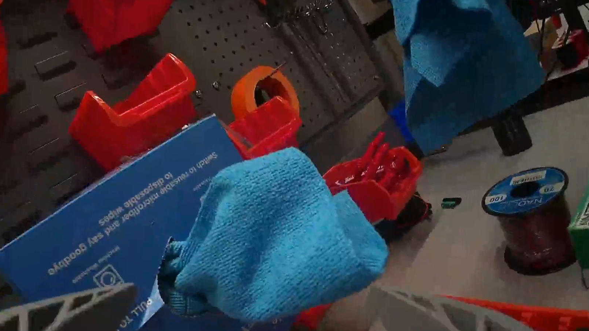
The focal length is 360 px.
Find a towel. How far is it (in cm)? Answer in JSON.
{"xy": [273, 248], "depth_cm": 20.9}
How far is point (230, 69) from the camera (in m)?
0.609
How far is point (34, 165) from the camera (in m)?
0.421
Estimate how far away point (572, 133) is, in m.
0.553
